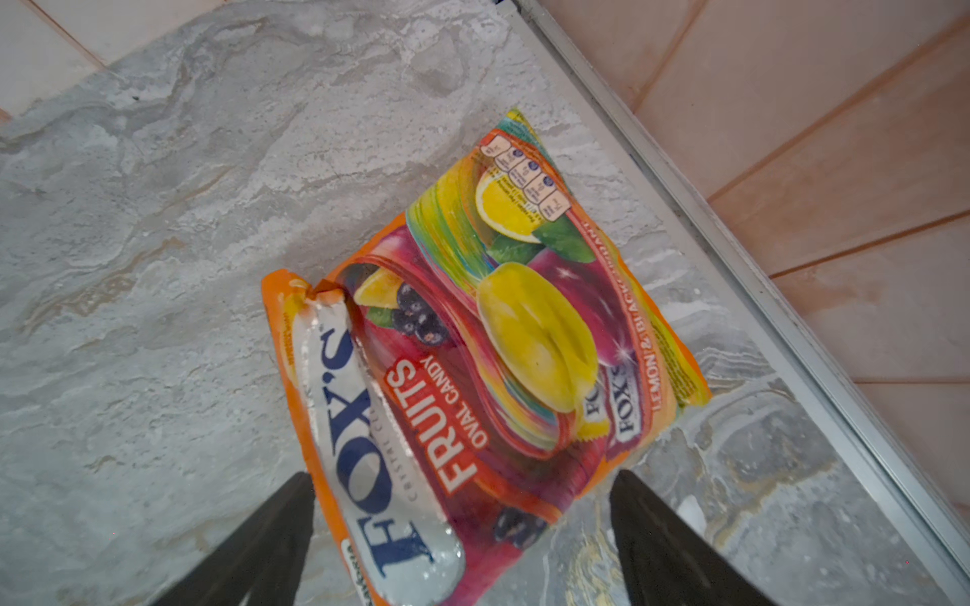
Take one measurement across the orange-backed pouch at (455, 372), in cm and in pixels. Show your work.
Physical size ≈ 11.3 cm
Edge pixels: (368, 243), (556, 520)
Size in the image = √((556 - 368)² + (520 - 243)²) = 335 px
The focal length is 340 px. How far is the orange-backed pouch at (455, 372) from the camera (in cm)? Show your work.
Distance from the camera = focal length × physical size / size in the image = 340 × 11.3 / 335 = 11.5 cm
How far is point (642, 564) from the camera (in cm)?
8.4
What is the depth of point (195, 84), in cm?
17.3
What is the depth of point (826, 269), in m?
0.165
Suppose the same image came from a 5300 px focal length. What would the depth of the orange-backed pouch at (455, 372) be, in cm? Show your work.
Distance from the camera = focal length × physical size / size in the image = 5300 × 11.3 / 335 = 178.8 cm
